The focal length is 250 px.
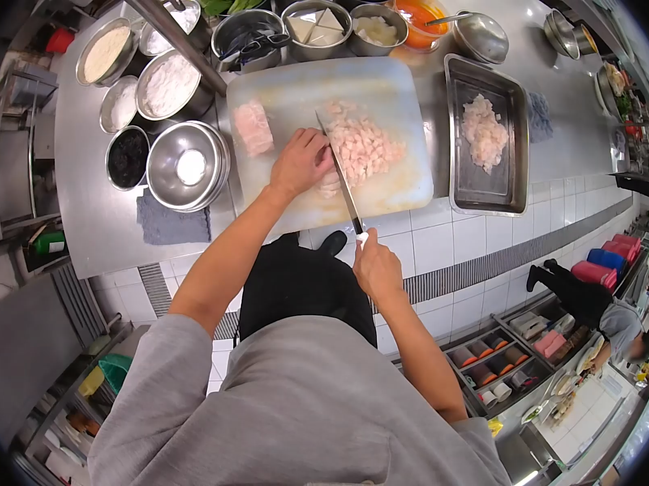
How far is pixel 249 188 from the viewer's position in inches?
18.40

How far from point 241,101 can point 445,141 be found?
1.533ft

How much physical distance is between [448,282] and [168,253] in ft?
5.409

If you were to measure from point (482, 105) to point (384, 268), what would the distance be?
0.478m

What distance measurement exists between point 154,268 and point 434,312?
6.230ft

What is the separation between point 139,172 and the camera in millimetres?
374

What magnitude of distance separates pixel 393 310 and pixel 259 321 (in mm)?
259

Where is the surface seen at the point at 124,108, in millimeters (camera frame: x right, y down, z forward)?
(-446, -297, 358)

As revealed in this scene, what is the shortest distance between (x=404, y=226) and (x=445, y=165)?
35.39 inches

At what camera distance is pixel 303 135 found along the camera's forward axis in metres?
0.403

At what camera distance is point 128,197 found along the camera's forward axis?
457 mm

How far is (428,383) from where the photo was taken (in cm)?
31.6

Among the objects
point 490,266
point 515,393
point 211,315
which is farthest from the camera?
point 490,266

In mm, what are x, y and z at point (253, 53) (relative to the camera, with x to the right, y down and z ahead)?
(-124, -335, 334)

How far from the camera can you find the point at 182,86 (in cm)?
37.4

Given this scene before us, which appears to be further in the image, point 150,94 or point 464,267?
point 464,267

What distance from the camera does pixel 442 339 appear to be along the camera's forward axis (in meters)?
1.629

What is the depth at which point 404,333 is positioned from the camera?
1.192ft

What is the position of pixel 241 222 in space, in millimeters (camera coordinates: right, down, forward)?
(-130, -32, 376)

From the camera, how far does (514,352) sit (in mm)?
1151

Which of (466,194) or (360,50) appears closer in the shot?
(360,50)

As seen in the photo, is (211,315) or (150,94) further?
(150,94)

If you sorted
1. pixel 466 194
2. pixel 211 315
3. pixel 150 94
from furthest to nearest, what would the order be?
1. pixel 466 194
2. pixel 150 94
3. pixel 211 315
